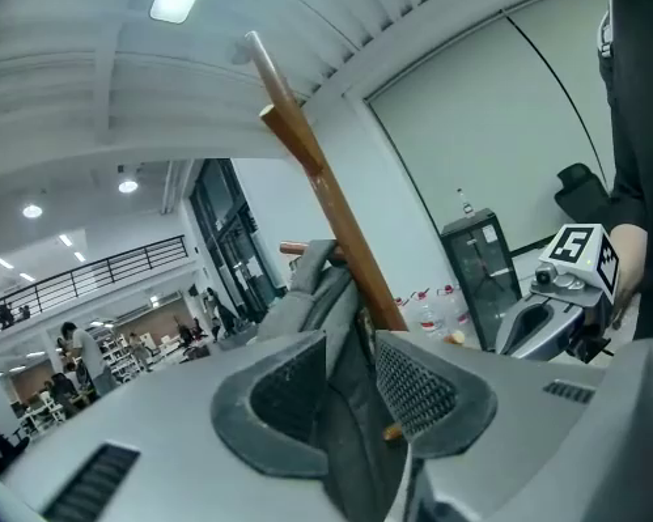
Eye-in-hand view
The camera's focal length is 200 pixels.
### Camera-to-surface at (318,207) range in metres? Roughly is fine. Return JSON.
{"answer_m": 2.4}

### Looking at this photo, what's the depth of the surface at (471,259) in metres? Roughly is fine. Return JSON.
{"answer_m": 1.1}

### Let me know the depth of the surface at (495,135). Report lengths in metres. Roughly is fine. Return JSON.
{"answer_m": 1.1}

